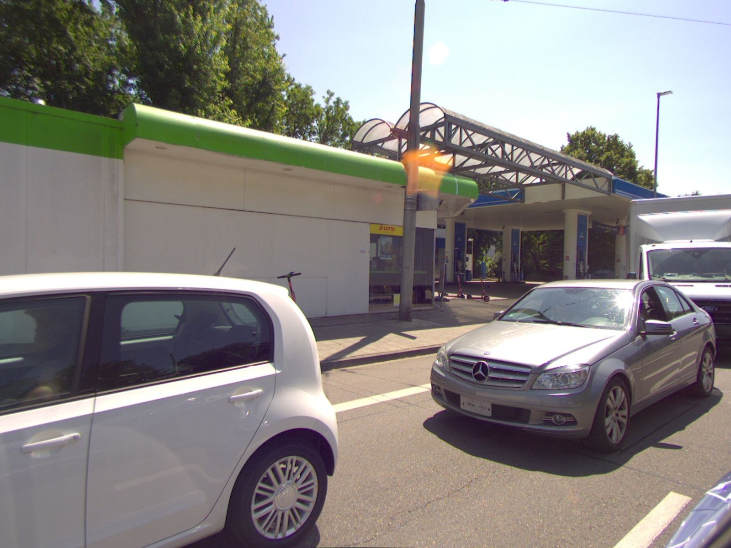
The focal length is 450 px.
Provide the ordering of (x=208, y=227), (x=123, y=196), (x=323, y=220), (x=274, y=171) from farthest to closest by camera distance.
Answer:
(x=323, y=220) > (x=274, y=171) > (x=208, y=227) > (x=123, y=196)

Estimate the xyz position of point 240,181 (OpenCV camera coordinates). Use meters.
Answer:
(-2.72, -1.95, 9.80)

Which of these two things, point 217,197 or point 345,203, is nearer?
point 217,197

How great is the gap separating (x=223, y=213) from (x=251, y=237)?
0.80 m

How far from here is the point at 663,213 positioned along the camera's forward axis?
1070cm

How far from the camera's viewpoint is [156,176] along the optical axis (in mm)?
8668

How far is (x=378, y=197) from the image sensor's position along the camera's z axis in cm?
1240

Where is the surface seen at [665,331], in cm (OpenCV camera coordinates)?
(292, 54, 449)

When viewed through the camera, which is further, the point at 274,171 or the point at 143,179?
the point at 274,171

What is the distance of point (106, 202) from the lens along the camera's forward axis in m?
7.93

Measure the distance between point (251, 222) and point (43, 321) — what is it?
8.33 m

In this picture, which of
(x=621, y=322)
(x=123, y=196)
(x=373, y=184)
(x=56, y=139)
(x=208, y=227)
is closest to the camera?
(x=621, y=322)

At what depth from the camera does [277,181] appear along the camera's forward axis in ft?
33.9

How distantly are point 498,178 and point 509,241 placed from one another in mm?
18663

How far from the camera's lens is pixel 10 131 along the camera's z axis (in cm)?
702

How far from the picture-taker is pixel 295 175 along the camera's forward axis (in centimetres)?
1068

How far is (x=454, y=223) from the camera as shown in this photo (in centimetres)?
3335

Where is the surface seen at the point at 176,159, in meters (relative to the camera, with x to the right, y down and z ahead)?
(-3.76, -2.18, 8.90)

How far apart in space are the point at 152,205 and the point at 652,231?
1097 centimetres

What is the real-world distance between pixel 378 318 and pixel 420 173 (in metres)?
3.78

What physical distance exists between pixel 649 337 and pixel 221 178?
26.6 feet

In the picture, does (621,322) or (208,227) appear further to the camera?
(208,227)

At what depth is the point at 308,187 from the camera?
35.9 ft
